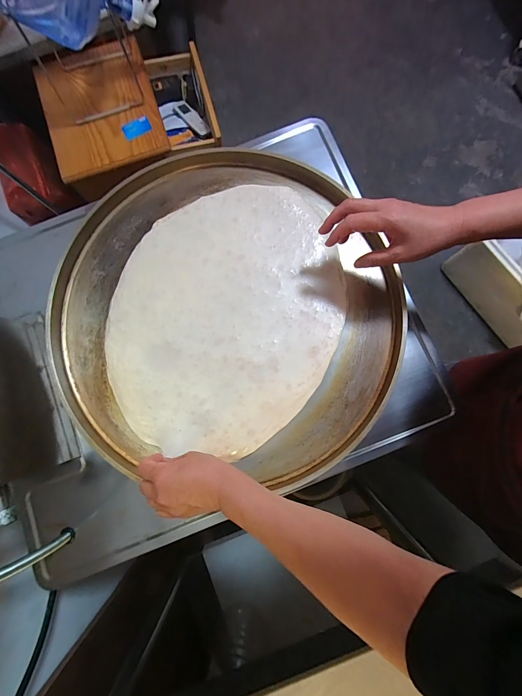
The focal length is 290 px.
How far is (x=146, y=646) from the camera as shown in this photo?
0.751 m

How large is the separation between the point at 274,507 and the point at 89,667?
0.754 meters

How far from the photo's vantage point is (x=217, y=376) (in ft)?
1.527

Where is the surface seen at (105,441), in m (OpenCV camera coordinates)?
(-0.254, 0.153, 0.472)

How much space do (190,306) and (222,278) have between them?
72mm

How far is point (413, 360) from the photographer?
512 millimetres

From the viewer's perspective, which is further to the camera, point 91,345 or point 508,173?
point 508,173

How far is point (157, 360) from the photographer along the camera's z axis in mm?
471

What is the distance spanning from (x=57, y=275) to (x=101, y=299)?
0.247 feet

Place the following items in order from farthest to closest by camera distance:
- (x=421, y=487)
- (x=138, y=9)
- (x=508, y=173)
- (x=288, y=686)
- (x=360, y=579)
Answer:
(x=508, y=173) → (x=421, y=487) → (x=138, y=9) → (x=288, y=686) → (x=360, y=579)

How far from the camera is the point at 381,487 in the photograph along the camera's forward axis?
111.8cm

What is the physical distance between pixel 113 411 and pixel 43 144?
124.6 centimetres

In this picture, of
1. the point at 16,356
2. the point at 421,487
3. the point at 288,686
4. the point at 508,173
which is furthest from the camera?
the point at 508,173

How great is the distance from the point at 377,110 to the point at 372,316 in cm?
162.4

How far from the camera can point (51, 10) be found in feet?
2.142

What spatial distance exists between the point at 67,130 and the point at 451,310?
1634 mm

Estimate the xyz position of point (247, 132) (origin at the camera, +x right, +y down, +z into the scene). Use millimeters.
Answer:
(-76, -1197, 1601)

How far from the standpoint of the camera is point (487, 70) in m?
1.510

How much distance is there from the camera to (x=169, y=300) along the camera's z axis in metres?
0.484

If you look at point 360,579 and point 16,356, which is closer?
point 360,579

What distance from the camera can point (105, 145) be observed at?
0.927 m

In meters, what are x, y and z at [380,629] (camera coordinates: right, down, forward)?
(0.094, 0.221, 0.227)

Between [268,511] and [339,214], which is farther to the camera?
[339,214]
